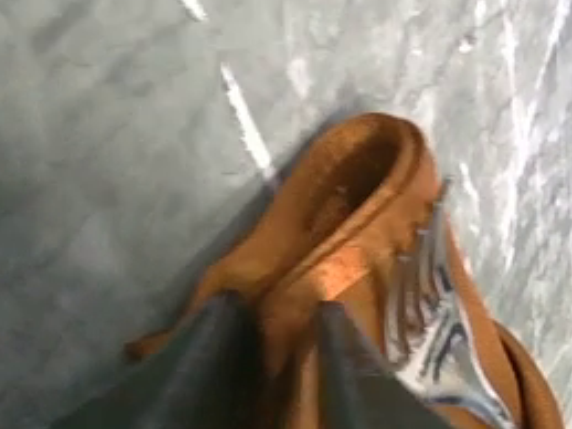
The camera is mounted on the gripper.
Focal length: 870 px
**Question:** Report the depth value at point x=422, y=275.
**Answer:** 16.9 cm.

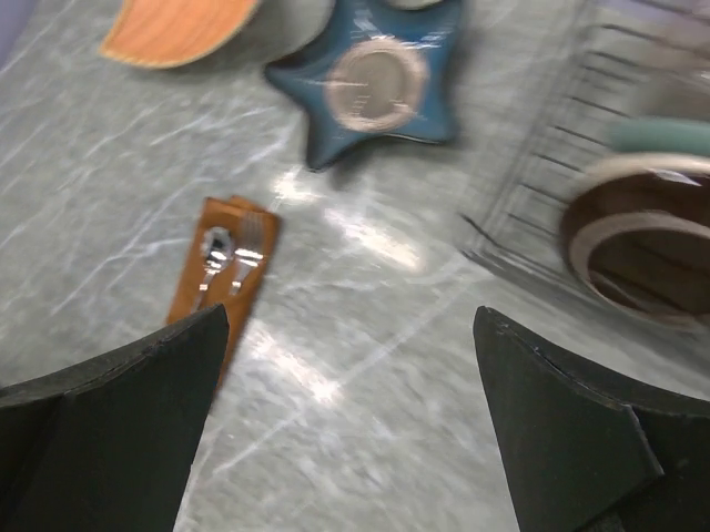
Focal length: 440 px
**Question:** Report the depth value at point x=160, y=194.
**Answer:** 52.1 cm.

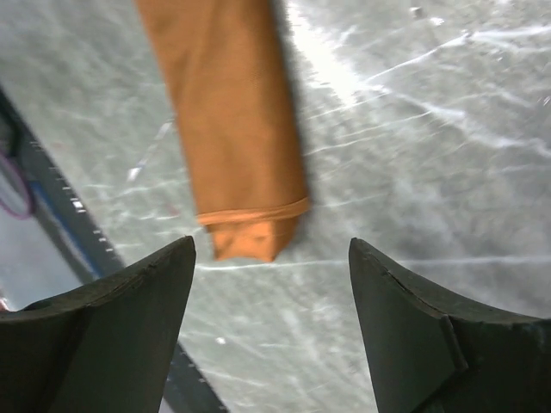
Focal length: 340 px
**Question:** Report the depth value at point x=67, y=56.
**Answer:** 29.6 cm.

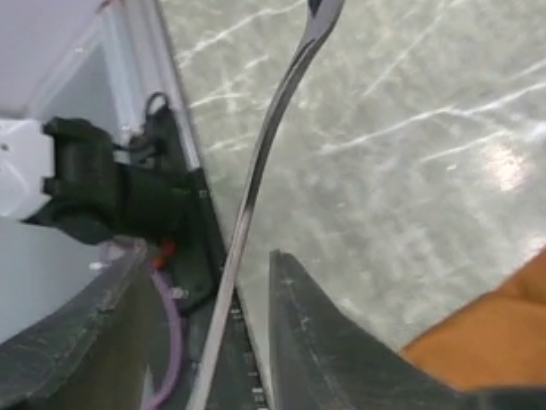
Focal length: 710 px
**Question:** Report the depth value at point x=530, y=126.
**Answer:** 42.3 cm.

